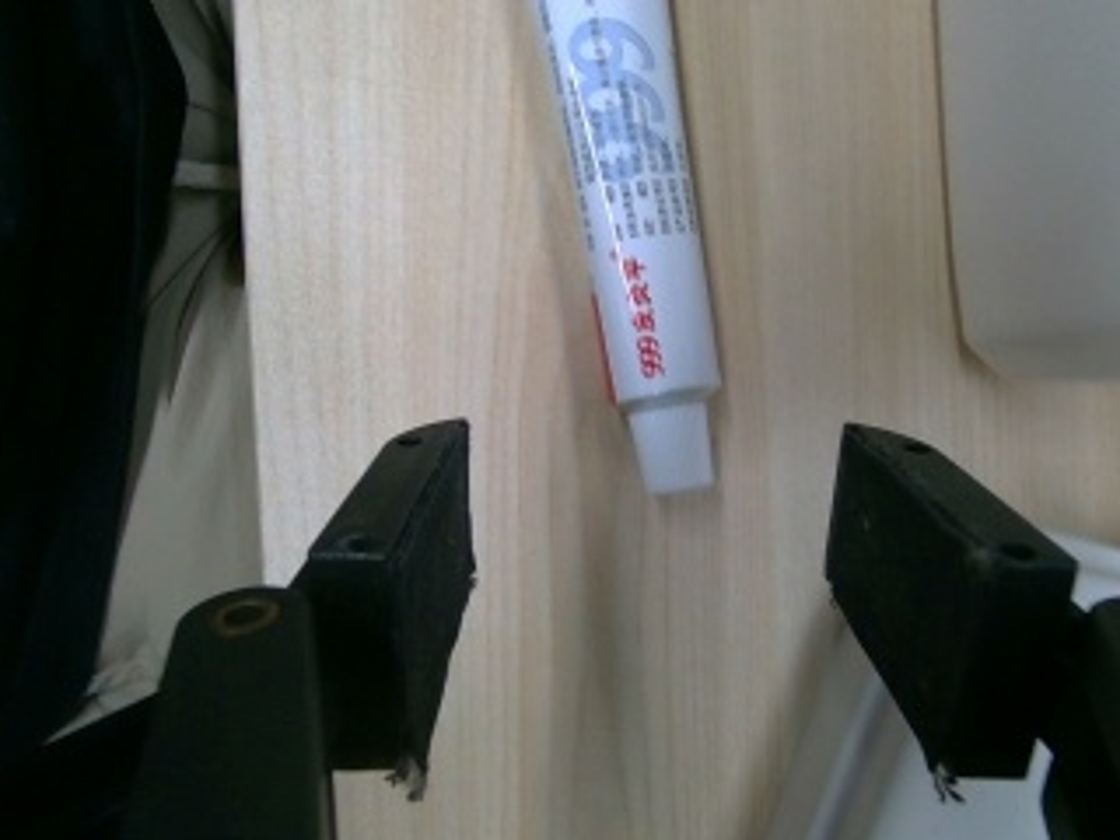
**Question:** If the picture were flipped upside down, would the white tube be below the lid? Return JSON.
**Answer:** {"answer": "yes"}

**Question:** Using top-left origin pixel coordinates, which of the white tube or the lid has the minimum vertical coordinate? Return JSON.
**Answer:** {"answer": "the white tube"}

